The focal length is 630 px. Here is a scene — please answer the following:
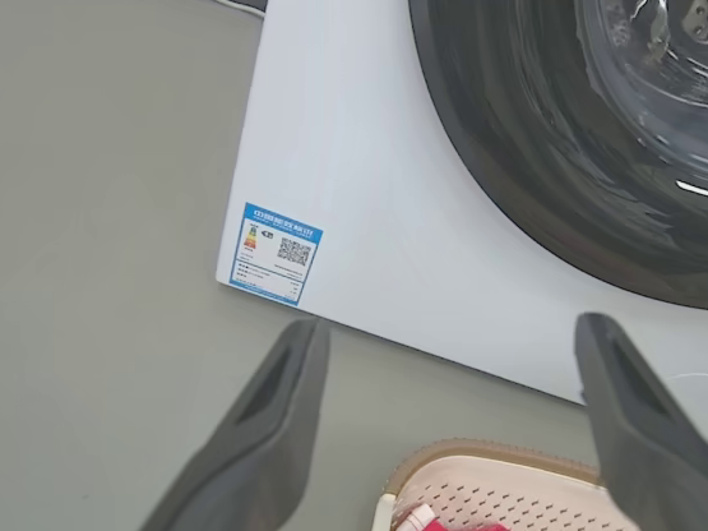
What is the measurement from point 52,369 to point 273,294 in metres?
0.16

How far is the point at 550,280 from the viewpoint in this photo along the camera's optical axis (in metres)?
0.43

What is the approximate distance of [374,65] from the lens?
0.36 meters

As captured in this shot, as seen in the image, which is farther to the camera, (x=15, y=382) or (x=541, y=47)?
(x=15, y=382)

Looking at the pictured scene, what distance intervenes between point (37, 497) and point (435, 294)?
28.8 cm

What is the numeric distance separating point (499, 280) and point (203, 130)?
39.5 centimetres

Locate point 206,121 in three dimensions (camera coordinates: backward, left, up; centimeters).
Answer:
(-71.0, 15.5, 15.3)

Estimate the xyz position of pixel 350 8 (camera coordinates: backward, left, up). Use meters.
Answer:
(-0.342, 0.001, 0.136)

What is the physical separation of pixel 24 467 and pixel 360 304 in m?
0.24

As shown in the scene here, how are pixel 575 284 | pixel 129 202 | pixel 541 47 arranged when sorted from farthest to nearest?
pixel 129 202
pixel 575 284
pixel 541 47

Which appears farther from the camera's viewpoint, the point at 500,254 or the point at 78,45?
the point at 78,45

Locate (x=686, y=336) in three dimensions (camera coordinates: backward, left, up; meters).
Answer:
(-0.441, -0.252, -0.054)

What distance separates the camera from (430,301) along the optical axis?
472mm

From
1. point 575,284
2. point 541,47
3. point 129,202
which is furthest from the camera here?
point 129,202

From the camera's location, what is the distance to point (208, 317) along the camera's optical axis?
1.781 feet

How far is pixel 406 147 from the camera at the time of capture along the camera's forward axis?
38.9 cm

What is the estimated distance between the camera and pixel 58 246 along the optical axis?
547mm

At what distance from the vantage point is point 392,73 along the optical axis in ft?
1.18

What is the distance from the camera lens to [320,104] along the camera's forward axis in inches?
15.03

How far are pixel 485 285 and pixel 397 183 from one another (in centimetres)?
10.5

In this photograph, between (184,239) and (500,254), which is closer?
(500,254)

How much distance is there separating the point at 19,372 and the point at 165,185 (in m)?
0.22

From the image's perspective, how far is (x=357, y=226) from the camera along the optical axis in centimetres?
43.6
